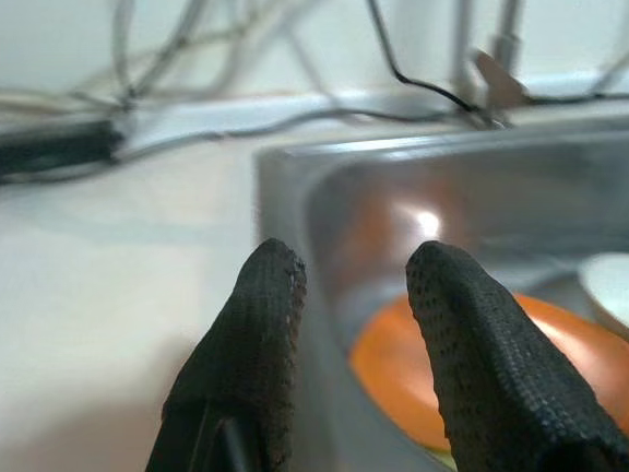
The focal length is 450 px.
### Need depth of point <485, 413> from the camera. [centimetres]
Its depth is about 6.4 centimetres.

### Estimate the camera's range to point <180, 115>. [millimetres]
It's 496 millimetres away.

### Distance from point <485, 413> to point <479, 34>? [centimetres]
The distance is about 53.1 centimetres.

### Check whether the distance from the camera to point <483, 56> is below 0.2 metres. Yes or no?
no

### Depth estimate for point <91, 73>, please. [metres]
0.456 metres or so.

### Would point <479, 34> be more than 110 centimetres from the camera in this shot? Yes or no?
no

